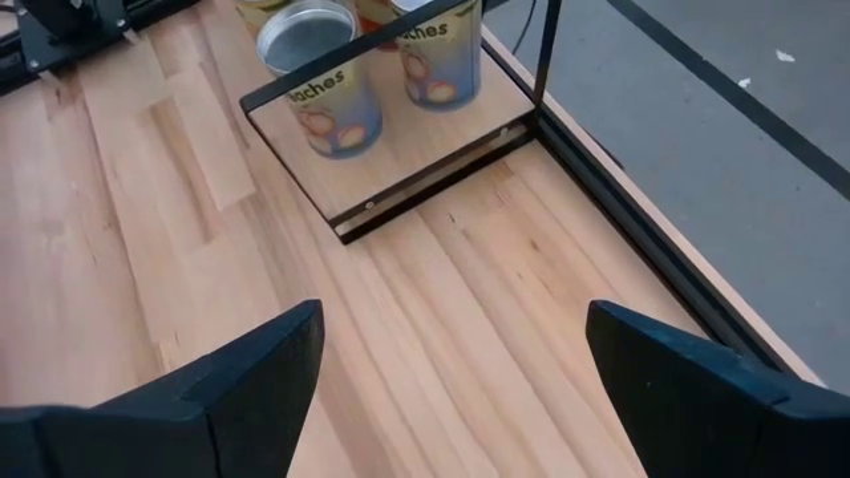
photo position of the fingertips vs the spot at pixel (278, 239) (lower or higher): Lower.
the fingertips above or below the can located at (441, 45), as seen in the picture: Below.
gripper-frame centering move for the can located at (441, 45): 4 millimetres right, 79 millimetres up.
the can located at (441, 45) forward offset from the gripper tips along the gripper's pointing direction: 243 millimetres.
